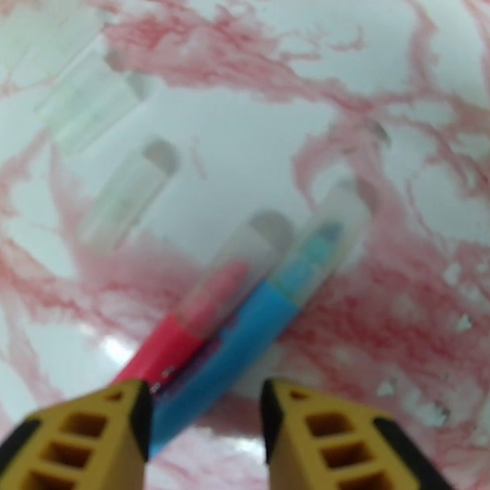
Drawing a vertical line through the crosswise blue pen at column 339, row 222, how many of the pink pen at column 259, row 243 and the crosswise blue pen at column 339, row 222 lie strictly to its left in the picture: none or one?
One
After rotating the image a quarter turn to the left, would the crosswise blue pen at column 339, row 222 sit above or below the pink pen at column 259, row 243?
Above
